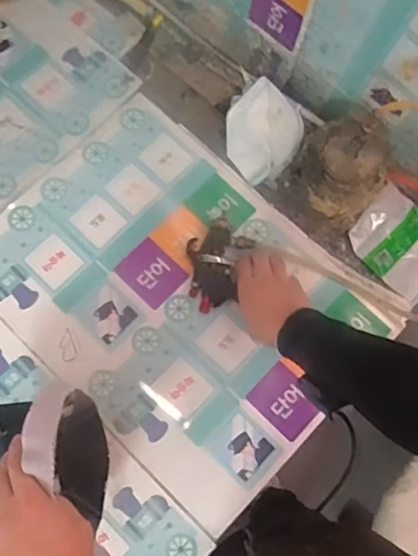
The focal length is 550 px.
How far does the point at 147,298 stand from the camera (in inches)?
30.67

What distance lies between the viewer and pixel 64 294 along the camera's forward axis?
2.539 ft

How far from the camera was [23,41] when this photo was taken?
887 millimetres

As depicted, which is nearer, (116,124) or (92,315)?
(92,315)

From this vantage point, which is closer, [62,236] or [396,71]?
[396,71]

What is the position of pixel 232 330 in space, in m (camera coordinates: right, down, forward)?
(0.033, 0.074, 0.770)

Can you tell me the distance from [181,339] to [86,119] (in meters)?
0.38

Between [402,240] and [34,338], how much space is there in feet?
1.83

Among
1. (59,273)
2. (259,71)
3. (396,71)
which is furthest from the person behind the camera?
(259,71)

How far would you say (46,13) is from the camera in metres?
0.90

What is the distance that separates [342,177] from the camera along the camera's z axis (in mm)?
725

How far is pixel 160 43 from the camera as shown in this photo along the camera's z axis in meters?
0.90

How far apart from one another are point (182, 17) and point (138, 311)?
19.36 inches

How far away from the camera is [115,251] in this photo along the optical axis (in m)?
0.79

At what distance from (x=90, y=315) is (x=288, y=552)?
39.6 cm

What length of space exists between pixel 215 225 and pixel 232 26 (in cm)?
31.8

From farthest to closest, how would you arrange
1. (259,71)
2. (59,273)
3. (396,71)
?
(259,71), (59,273), (396,71)

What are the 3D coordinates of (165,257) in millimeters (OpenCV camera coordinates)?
(-65, -30, 797)

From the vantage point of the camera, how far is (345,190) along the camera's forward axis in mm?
731

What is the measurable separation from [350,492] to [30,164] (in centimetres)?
116.3

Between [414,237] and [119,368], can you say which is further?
[414,237]

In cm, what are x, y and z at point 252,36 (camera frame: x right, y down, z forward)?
(6.4, -36.4, 83.7)

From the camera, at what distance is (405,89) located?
710mm
